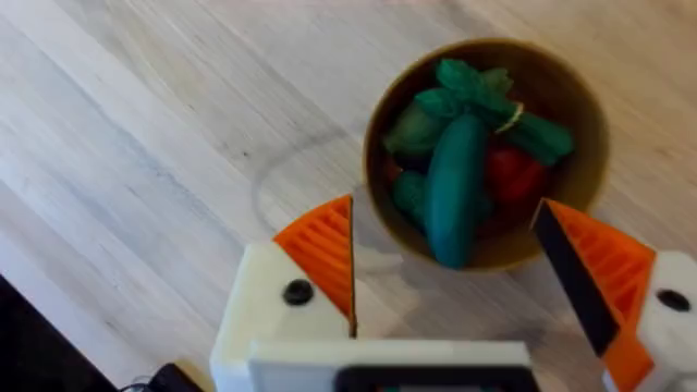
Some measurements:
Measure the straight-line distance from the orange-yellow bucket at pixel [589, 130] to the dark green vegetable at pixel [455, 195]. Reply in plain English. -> The orange-yellow bucket at pixel [589, 130] and the dark green vegetable at pixel [455, 195] are 10cm apart.
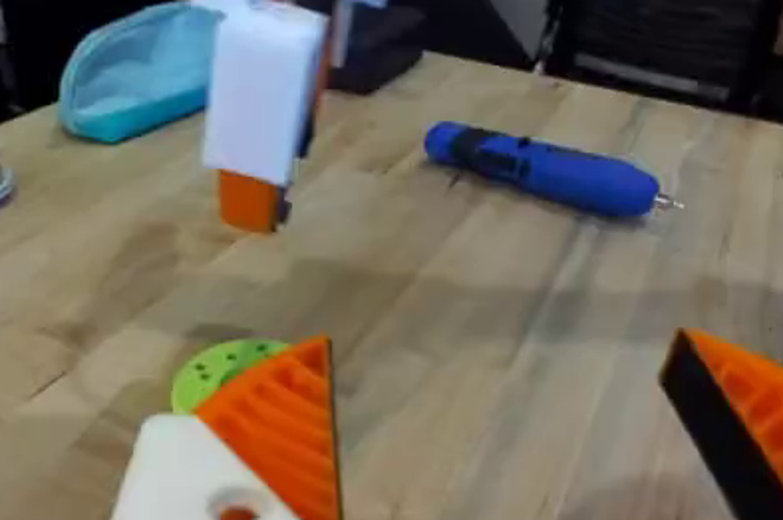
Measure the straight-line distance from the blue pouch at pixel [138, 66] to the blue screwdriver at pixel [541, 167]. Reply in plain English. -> The blue pouch at pixel [138, 66] and the blue screwdriver at pixel [541, 167] are 38cm apart.
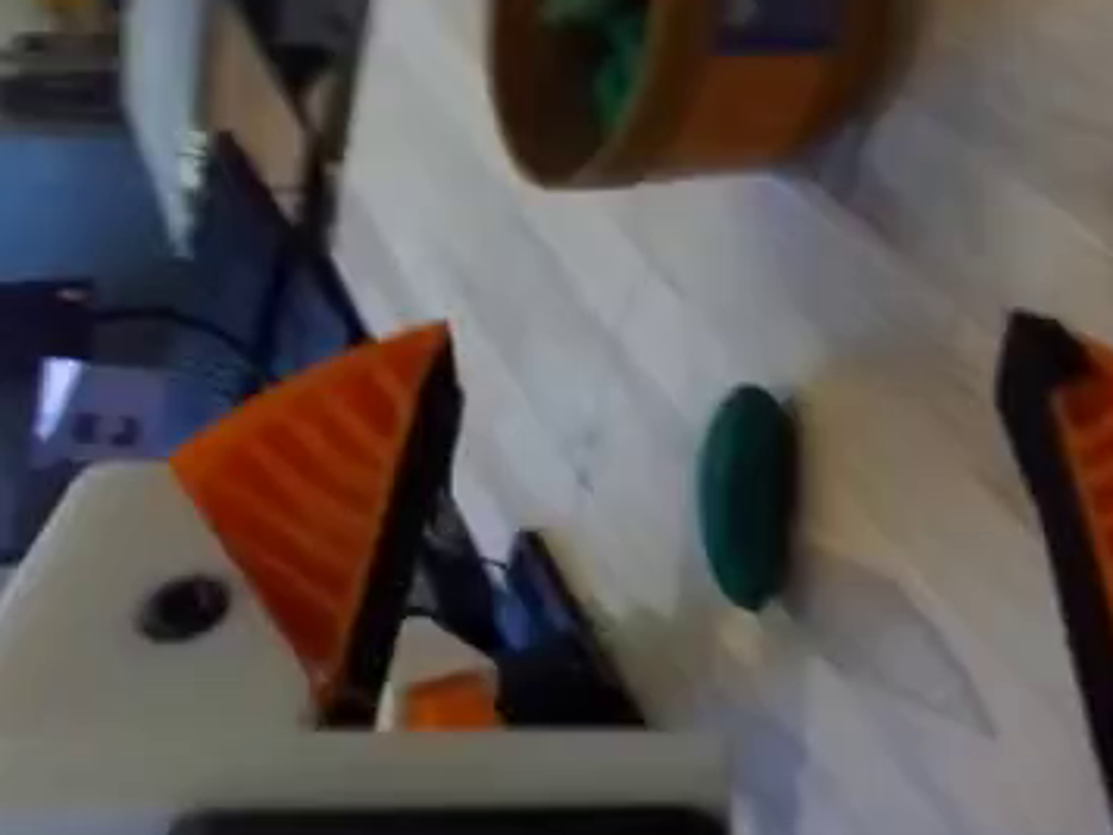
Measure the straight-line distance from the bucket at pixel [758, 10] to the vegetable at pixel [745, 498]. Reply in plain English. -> The bucket at pixel [758, 10] and the vegetable at pixel [745, 498] are 19cm apart.
